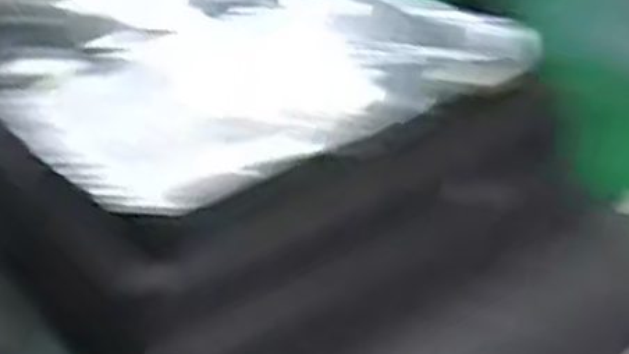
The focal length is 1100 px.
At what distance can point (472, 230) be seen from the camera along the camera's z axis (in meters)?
0.620

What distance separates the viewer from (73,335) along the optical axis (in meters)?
0.646

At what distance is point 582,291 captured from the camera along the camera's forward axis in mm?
621

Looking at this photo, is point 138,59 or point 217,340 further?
point 138,59

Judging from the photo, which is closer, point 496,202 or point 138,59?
point 496,202

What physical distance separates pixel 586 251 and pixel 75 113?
301mm

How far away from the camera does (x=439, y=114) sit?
614 millimetres

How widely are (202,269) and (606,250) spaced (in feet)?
0.779

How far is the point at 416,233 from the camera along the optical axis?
23.99 inches

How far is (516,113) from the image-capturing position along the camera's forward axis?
0.644 meters

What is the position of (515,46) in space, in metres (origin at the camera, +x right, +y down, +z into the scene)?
(0.112, -0.073, 0.641)

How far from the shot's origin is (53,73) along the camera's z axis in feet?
2.217

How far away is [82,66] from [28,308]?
6.18 inches

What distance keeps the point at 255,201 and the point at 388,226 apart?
0.079 metres

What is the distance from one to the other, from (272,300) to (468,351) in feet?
0.362

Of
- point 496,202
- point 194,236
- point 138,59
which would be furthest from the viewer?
point 138,59

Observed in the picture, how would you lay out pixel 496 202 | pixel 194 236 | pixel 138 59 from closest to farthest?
pixel 194 236 → pixel 496 202 → pixel 138 59

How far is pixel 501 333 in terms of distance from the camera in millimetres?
606

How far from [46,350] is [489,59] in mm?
312

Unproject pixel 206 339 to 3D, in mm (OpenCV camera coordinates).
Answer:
(-57, 86, 581)

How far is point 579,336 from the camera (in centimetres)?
59.6

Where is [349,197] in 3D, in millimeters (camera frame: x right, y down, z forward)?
(18, 11, 590)
